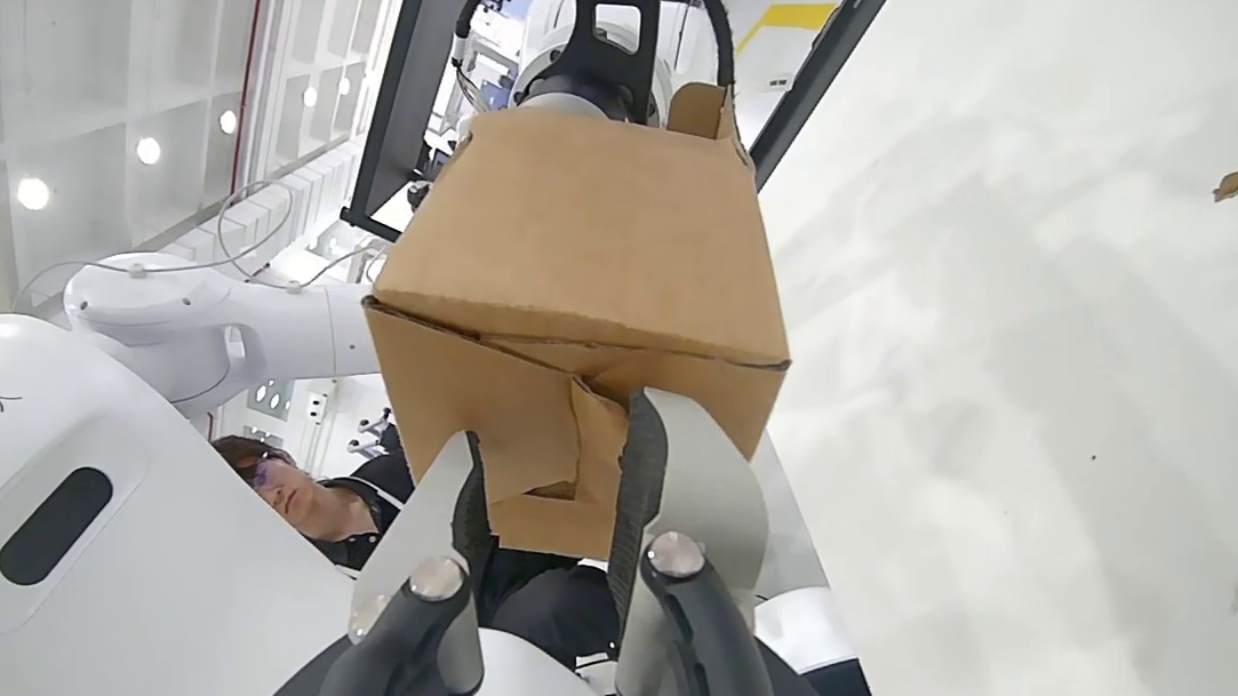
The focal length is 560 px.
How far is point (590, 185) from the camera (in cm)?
14.2
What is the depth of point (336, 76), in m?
5.117
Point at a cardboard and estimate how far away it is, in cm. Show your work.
Location: (575, 265)
Opposite edges: (381, 369), (775, 286)
Span in pixels = √((775 − 381)² + (369 − 286)²) = 403 px
True span ≈ 9.0 cm
Distance = focal length × true span ÷ span in pixels = 560 × 9.0 ÷ 403 = 12.5 cm
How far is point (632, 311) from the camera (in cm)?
11.4
